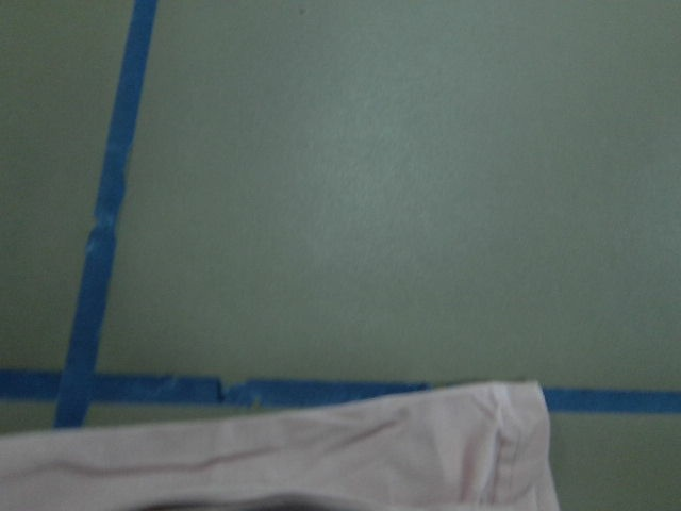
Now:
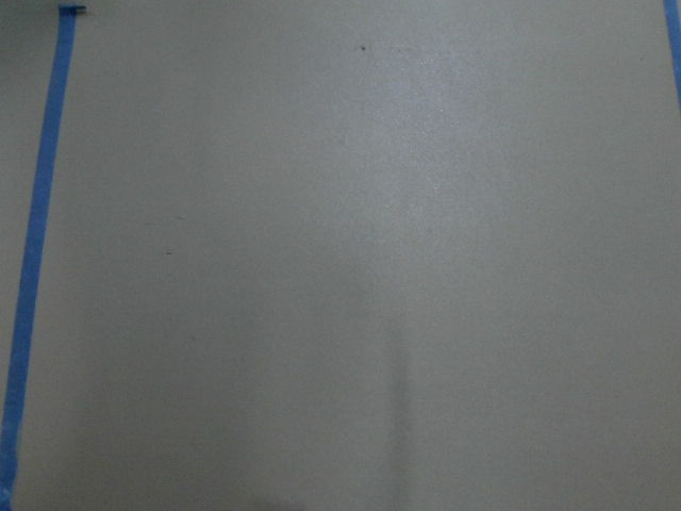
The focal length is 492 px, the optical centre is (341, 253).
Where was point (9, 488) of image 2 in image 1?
[108, 220]
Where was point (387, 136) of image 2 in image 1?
out of view
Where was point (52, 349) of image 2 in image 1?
[166, 84]
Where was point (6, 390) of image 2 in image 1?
[108, 116]
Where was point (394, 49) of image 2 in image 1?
out of view
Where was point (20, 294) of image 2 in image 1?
[128, 25]
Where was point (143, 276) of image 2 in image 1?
[270, 33]
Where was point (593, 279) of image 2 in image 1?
out of view
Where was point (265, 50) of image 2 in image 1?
out of view
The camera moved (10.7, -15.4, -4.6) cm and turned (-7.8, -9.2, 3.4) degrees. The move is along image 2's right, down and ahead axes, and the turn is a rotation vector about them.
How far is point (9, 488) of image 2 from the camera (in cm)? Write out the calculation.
In image 1: (108, 220)
Lens distortion: small
Without the rotation = (108, 220) rotated by (7.8, 9.2, -3.4) degrees = (192, 167)
Disparity in y = 167 - 488 = -321 px
Pixels from centre = 167 - 253 = -86 px
Depth = (focal length * move down - pixels from centre * move ahead) / disparity = (492 * (-15.4) - (-86) * (-4.6)) / (-321) = (-7576.8 - 395.6) / (-321) = -7972.4 / (-321) = 24.8 cm
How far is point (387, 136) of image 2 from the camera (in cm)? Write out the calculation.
In image 1: out of view, so can't triangulate
Depth: about 30.7 cm
